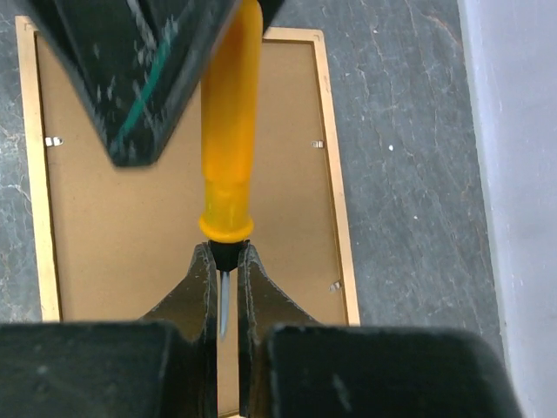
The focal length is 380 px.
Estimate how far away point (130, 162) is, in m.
0.09
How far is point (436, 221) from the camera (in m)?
0.51
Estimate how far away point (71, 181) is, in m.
0.37
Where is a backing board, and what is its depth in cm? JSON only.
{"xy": [114, 252], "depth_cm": 37.7}
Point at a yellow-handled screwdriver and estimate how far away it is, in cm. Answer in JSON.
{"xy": [229, 86], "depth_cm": 10.0}
